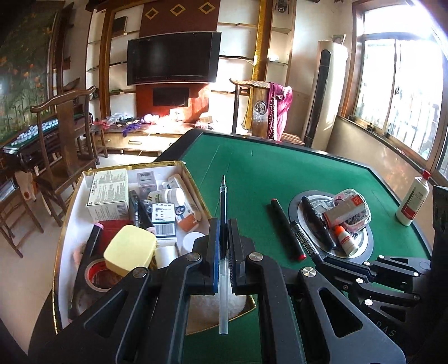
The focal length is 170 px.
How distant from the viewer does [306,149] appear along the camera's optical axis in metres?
0.654

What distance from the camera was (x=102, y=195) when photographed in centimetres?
23.2

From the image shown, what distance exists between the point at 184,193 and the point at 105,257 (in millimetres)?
193

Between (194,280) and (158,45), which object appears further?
(158,45)

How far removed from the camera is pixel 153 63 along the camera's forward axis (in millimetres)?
1686

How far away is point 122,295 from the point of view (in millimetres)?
51

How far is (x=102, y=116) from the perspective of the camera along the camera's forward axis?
2084mm

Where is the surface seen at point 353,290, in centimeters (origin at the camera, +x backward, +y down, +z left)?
(-9.6, 9.4, -11.4)

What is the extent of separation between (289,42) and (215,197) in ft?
7.234

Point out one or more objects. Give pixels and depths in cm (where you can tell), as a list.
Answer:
- small white bottle [345,240]: 24.3 cm
- yellow case [130,250]: 15.0 cm
- thin clear pen refill [223,224]
- gold-rimmed box [196,184]

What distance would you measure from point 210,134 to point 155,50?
1898 mm

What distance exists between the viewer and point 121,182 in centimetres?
26.8

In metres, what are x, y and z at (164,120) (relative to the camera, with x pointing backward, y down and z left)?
(-2.170, -0.852, 0.788)

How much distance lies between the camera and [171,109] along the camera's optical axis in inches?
83.72

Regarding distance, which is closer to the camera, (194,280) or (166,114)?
(194,280)

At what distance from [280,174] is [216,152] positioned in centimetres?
20.5

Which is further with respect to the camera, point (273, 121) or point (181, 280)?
point (273, 121)

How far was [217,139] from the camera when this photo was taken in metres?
0.632
